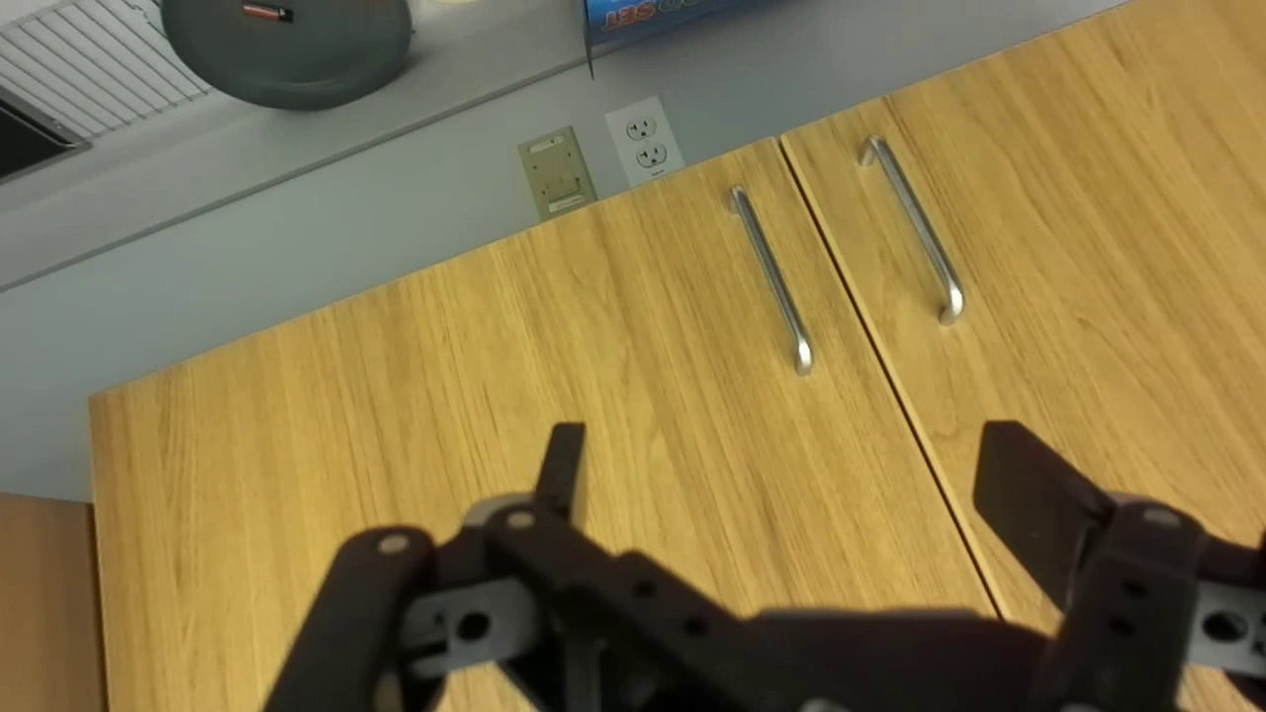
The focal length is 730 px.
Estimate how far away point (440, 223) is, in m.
0.854
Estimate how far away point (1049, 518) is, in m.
0.130
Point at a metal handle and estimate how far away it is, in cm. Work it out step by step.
Pixel: (802, 354)
Endpoints: (737, 185), (809, 372)
Size in pixels = √((809 - 737)² + (372 - 185)²) = 200 px
Actual size ≈ 10.6 cm
Distance from the camera = focal length × actual size / size in pixels = 730 × 10.6 / 200 = 38.7 cm
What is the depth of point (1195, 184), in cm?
37.4
